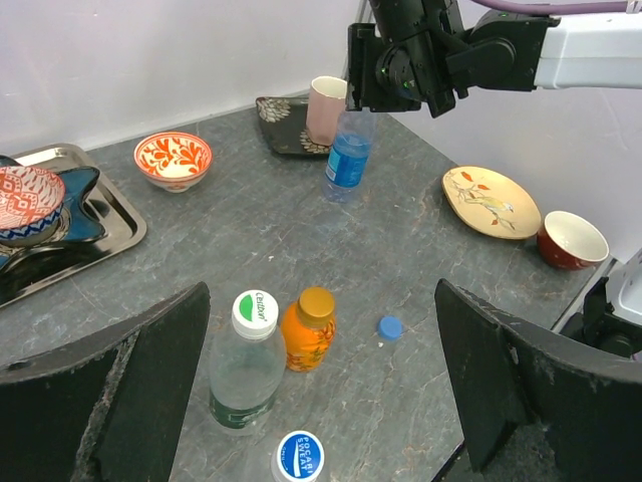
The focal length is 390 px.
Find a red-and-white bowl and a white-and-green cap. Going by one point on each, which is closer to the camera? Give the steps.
Red-and-white bowl: pixel (175, 160), depth ≈ 65.3 cm
White-and-green cap: pixel (255, 310), depth ≈ 27.2 cm
Compare the depths: 27.2 < 65.3
Closer to the camera: white-and-green cap
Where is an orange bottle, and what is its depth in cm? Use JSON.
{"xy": [308, 325], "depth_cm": 41.8}
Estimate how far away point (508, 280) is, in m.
0.662
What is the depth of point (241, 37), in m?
0.752
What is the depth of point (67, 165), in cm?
62.1
